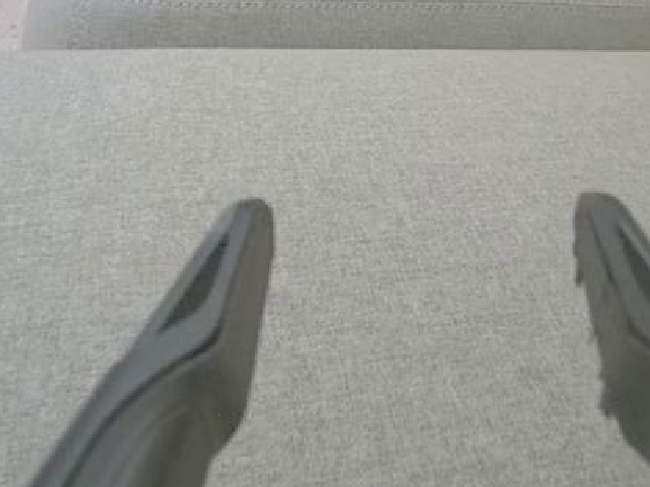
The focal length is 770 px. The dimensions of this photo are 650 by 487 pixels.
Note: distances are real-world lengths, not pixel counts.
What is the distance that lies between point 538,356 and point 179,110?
0.187m

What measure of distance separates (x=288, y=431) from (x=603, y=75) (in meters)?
0.286

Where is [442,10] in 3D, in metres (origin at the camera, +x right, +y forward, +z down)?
(0.089, 0.566, -0.179)

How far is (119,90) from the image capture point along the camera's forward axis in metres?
0.352

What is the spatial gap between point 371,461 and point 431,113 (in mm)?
182

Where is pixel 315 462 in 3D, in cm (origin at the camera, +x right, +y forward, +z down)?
(-0.2, 20.4, 5.5)

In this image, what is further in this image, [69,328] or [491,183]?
[491,183]

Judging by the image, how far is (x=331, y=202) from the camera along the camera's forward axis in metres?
0.282

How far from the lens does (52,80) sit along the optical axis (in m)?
0.360

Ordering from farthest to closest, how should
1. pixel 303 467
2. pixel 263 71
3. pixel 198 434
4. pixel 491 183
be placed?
pixel 263 71, pixel 491 183, pixel 303 467, pixel 198 434

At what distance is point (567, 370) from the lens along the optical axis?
227 millimetres

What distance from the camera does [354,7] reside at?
0.553 meters

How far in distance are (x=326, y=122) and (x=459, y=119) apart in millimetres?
61

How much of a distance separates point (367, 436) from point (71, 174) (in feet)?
0.501

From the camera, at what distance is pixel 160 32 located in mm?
532

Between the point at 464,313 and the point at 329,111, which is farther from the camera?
the point at 329,111

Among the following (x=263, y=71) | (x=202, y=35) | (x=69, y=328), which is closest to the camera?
(x=69, y=328)

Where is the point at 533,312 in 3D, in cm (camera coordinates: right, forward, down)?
(6.7, 24.3, 2.2)

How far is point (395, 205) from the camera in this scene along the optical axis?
28.2cm

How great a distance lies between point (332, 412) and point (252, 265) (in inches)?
4.97

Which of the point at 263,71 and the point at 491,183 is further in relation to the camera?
the point at 263,71

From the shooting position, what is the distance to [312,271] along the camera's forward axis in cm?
25.4

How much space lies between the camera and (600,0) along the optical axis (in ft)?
1.958
